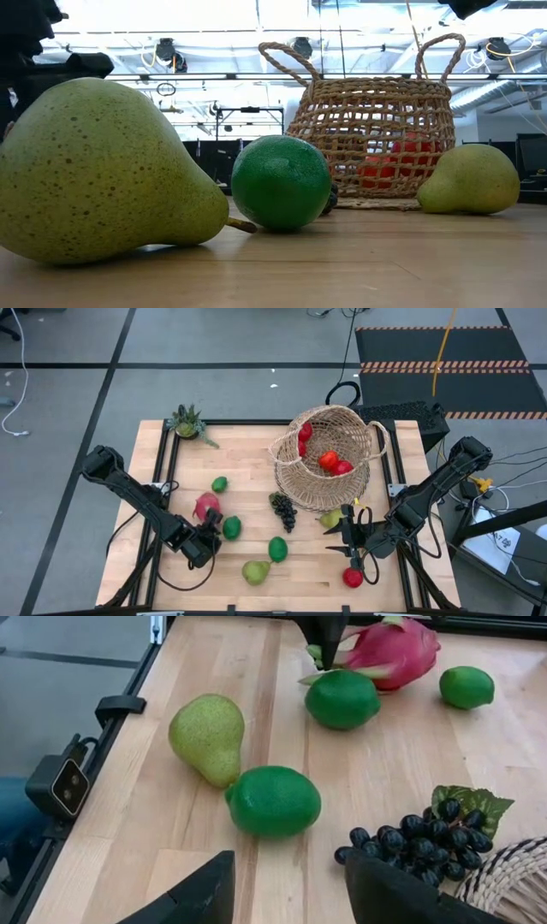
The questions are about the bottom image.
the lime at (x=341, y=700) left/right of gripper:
Right.
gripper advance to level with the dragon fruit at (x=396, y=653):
35 cm.
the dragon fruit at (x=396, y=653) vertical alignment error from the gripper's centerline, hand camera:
Up by 9 cm.
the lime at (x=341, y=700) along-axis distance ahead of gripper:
30 cm.
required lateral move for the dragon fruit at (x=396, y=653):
Right.
